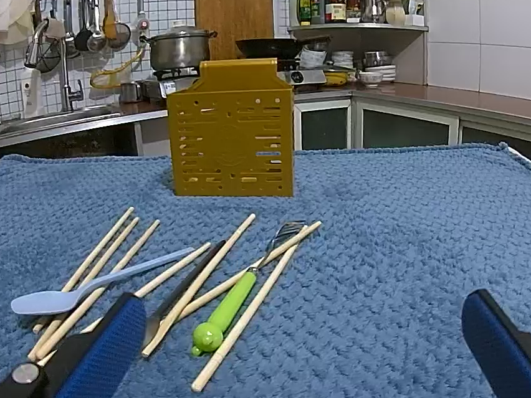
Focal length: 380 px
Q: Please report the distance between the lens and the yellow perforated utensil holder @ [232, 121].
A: Seen from the camera, the yellow perforated utensil holder @ [232, 121] lies at a depth of 44.1 cm.
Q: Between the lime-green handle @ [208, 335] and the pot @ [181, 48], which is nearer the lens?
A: Checking the pot @ [181, 48] against the lime-green handle @ [208, 335], the one with less depth is the lime-green handle.
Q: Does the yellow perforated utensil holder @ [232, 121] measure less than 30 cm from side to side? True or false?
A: True
